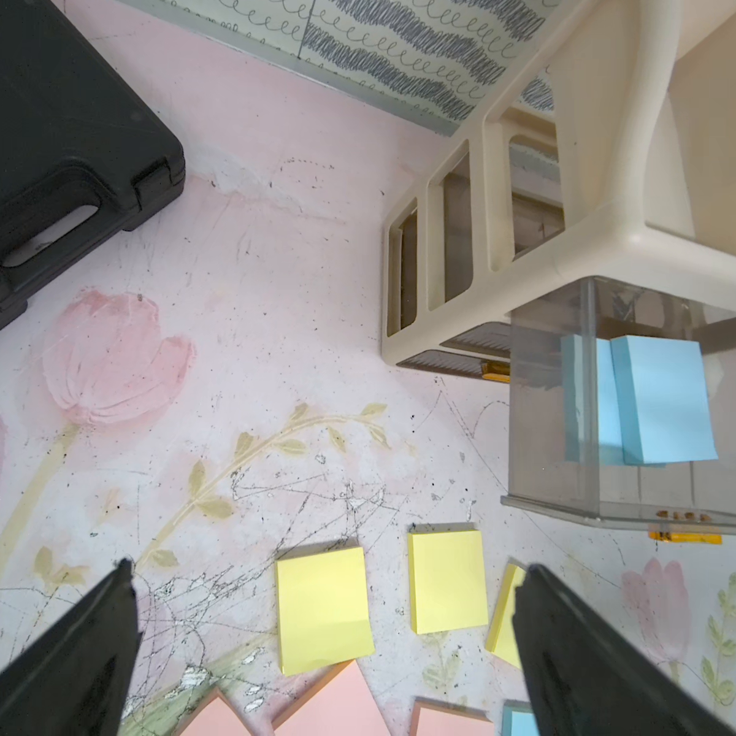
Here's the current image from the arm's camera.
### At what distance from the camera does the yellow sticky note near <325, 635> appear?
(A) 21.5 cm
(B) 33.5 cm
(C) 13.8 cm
B

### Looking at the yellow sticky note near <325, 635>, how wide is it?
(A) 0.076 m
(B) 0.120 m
A

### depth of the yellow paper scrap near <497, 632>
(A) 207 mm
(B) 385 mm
B

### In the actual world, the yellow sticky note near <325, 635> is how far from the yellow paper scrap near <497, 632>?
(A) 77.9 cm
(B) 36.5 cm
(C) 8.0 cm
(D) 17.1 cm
D

